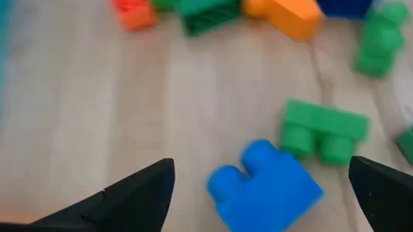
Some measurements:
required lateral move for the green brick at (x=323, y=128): Right
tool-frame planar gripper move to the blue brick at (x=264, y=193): 0.7 cm right and 4.6 cm down
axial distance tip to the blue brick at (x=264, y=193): 4.3 cm
